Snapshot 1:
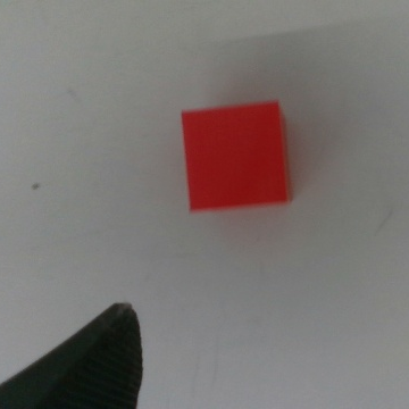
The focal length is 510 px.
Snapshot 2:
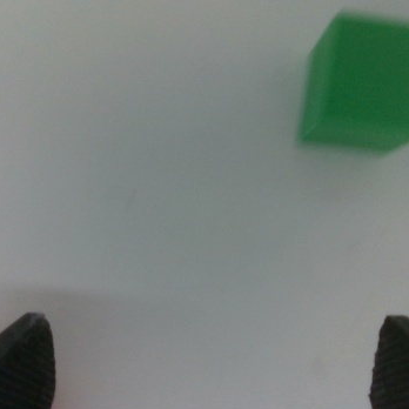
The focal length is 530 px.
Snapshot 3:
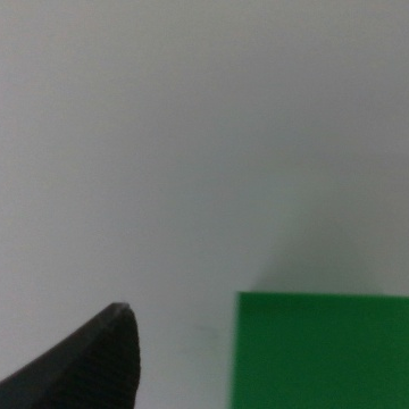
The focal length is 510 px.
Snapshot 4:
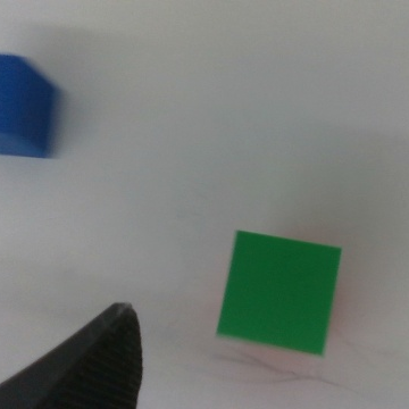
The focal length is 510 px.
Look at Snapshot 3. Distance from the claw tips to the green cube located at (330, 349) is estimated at 1.2 inches.
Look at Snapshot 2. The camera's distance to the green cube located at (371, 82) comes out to 9.7 inches.
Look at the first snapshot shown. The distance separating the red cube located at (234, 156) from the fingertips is 5.2 inches.
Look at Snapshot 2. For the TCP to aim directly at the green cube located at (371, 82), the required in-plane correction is 3.1 inches right and 1.6 inches up.
